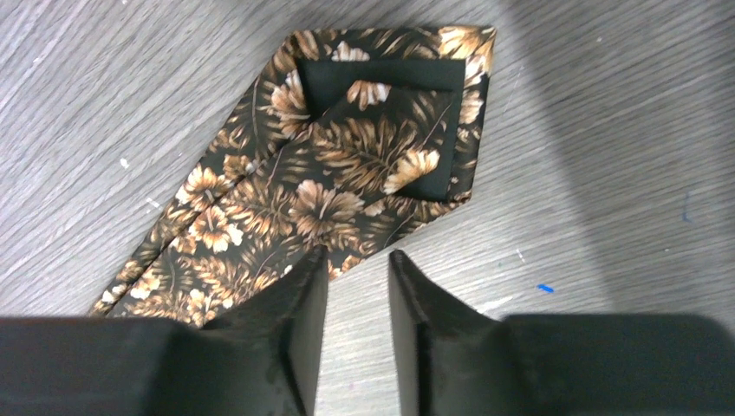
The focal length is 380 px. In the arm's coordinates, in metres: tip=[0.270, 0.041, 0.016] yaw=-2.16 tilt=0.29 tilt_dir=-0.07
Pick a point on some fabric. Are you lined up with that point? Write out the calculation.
Fabric: pixel (335, 165)
Where the gripper would land: (356, 253)
Error right in the picture: about -0.005 m
Error up in the picture: about 0.042 m
Picture right, in the arm's axes = (cos(yaw), sin(yaw)) = (cos(-2.16), sin(-2.16)) = (-0.556, -0.831)
Picture up, in the arm's axes = (-sin(yaw), cos(yaw)) = (0.831, -0.556)
Move = error right * picture right + error up * picture up = -0.005 * (-0.556, -0.831) + 0.042 * (0.831, -0.556) = (0.038, -0.019) m
New position = tip + move = (0.270, 0.041) + (0.038, -0.019) = (0.308, 0.022) m
Length of the move = sqrt(0.038^2 + (-0.019)^2) = 0.042 m
Lined up (within 0.02 m)? 0.042 >= 0.02, so no
